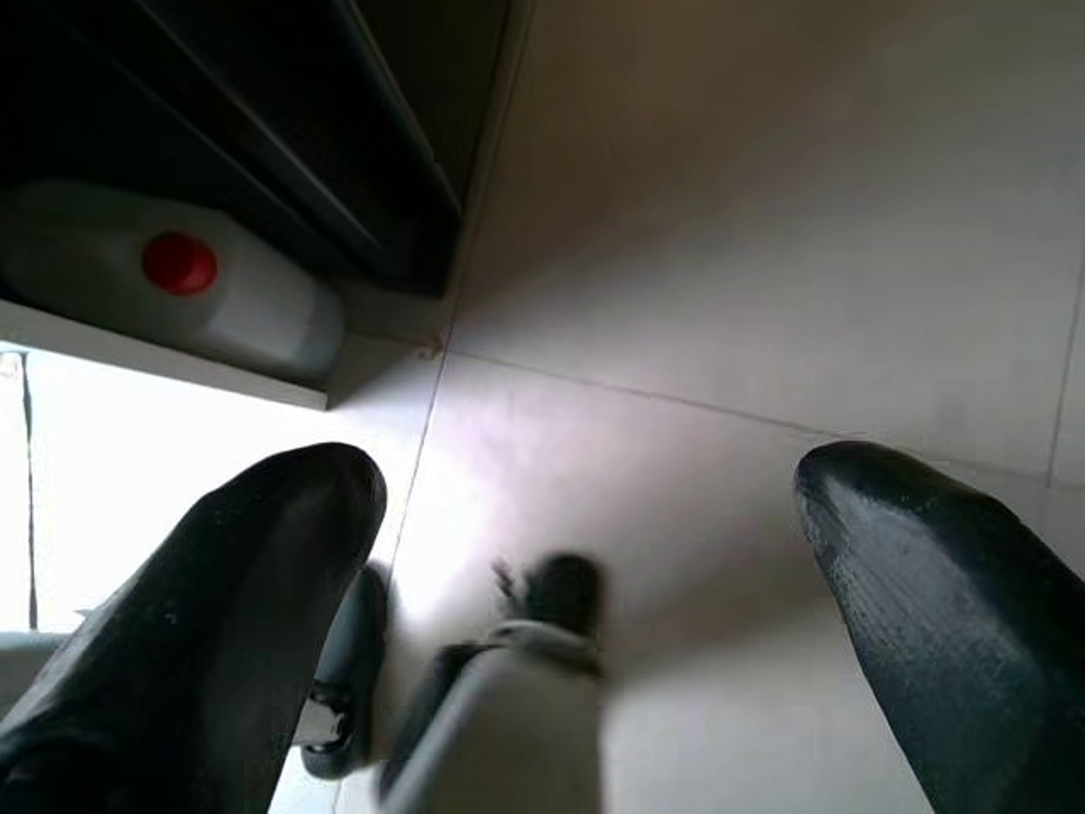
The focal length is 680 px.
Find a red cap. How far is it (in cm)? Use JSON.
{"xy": [178, 280], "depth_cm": 46.7}
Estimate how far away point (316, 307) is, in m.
0.605
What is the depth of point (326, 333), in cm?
63.0
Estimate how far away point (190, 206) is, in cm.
48.7
